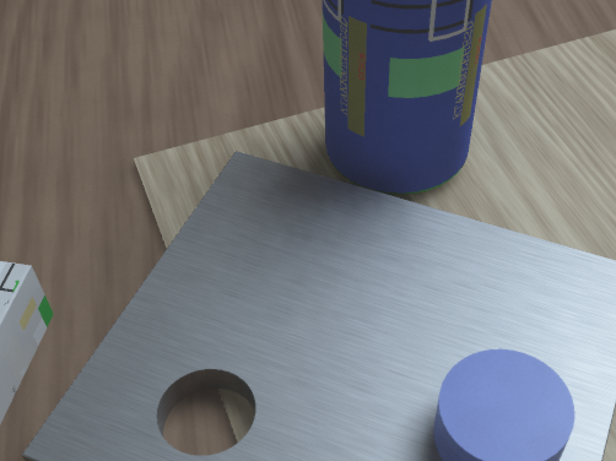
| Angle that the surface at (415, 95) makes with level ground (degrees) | 90 |
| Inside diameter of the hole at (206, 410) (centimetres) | 3 |
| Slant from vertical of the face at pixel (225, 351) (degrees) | 90 |
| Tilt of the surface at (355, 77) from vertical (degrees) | 0 |
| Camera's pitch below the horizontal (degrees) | 48 |
